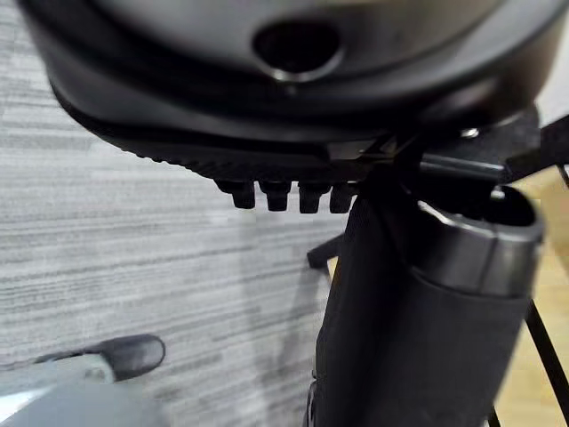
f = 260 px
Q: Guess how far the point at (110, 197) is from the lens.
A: 21.3 inches
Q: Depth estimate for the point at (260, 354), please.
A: 24.3 inches
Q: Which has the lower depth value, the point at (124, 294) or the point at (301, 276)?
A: the point at (124, 294)
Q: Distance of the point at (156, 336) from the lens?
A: 19.5 inches
